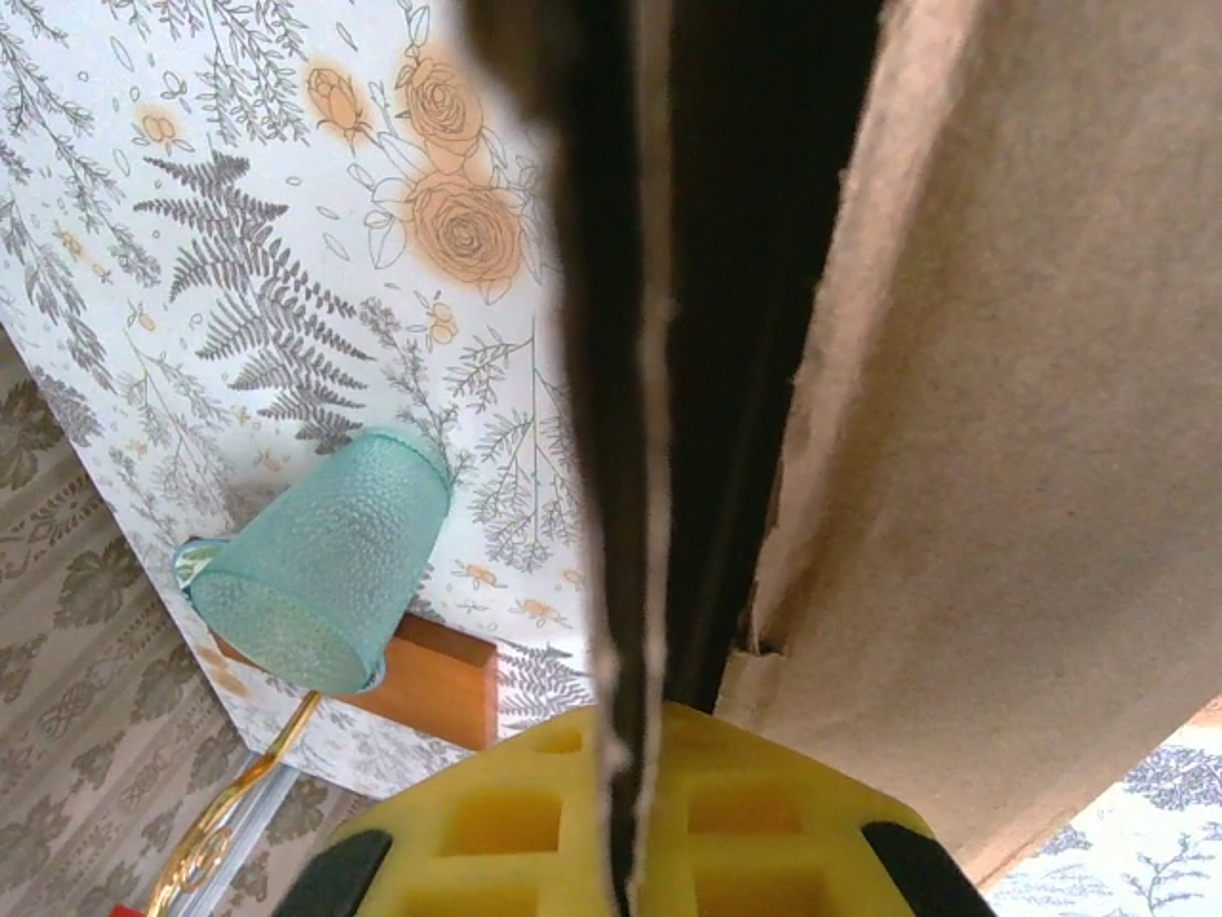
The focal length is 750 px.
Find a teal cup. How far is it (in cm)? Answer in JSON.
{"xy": [325, 564], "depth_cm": 27.6}
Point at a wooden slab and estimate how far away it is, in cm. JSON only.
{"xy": [430, 679], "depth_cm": 45.9}
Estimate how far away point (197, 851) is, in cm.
38.1
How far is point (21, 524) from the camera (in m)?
0.448
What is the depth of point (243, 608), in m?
0.284
